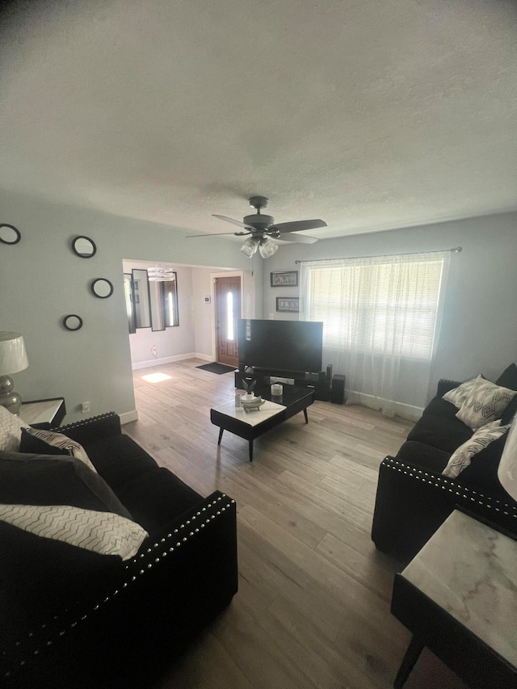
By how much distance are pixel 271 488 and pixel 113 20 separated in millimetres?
2698

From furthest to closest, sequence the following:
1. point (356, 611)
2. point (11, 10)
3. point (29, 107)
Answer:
point (356, 611)
point (29, 107)
point (11, 10)

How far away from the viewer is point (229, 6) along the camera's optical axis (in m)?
0.75

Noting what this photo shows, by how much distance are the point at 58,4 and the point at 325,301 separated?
3855 millimetres

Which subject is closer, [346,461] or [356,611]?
[356,611]

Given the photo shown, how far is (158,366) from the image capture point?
600cm

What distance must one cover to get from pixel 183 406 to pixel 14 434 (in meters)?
2.51

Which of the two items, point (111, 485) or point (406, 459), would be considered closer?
point (111, 485)

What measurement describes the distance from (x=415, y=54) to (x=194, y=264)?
3.36 m

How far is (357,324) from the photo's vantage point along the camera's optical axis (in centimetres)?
390

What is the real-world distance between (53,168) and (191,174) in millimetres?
920

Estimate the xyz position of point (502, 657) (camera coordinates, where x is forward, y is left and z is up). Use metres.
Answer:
(0.76, -0.69, -0.89)

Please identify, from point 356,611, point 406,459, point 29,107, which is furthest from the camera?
point 406,459

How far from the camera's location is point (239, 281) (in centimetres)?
555

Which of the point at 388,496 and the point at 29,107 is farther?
the point at 388,496

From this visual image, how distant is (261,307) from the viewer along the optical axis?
16.7 feet

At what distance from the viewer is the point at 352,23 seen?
31.5 inches

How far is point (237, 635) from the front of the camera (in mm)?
1303

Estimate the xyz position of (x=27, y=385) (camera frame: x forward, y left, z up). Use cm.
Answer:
(263, 228, -41)

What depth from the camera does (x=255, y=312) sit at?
16.4 feet

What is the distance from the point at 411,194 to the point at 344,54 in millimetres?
1685

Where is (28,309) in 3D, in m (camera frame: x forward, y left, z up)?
(2.56, 2.21, 0.33)

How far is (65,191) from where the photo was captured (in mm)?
2240
